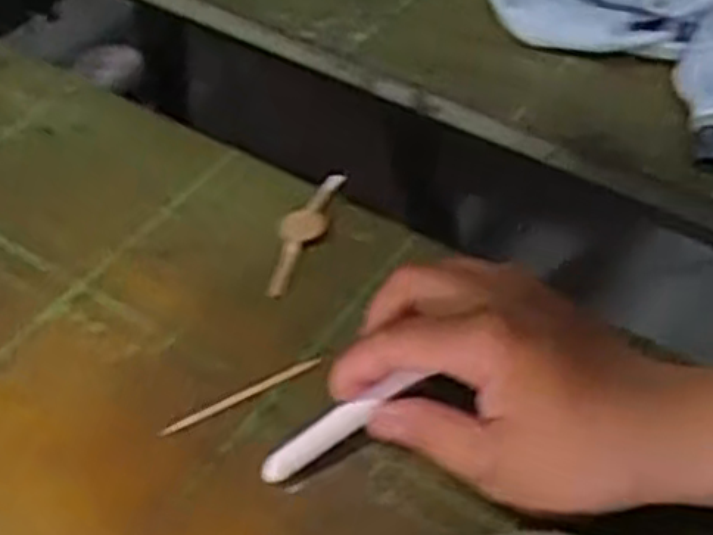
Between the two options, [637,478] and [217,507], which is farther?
[217,507]

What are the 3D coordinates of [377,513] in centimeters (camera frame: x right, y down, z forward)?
(0.8, 8.5, 35.3)

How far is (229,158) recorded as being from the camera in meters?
0.475

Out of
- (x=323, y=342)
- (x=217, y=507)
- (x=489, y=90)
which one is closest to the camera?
(x=217, y=507)

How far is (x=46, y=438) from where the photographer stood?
379 millimetres

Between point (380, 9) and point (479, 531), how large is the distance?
1.040ft

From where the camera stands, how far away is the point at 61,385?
39.6 cm

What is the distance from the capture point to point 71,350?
409 mm

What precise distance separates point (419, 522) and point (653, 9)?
0.939ft

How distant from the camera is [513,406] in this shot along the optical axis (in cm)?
31.9

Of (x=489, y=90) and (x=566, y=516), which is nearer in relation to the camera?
(x=566, y=516)

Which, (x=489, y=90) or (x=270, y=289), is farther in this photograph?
(x=489, y=90)

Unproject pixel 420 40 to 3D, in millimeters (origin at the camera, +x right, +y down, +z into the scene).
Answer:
(35, -123, 533)

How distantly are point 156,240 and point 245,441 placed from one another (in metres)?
0.118

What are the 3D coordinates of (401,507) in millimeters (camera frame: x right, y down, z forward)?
(16, 83, 351)

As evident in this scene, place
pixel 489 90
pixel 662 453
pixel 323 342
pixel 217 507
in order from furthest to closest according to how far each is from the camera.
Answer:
pixel 489 90
pixel 323 342
pixel 217 507
pixel 662 453

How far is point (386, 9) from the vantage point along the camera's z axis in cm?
55.2

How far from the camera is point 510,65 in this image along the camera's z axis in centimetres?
50.5

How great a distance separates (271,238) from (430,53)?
0.151m

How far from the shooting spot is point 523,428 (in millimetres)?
320

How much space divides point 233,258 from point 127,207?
0.219ft

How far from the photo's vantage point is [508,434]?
0.321m

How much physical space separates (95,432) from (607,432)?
0.187 metres
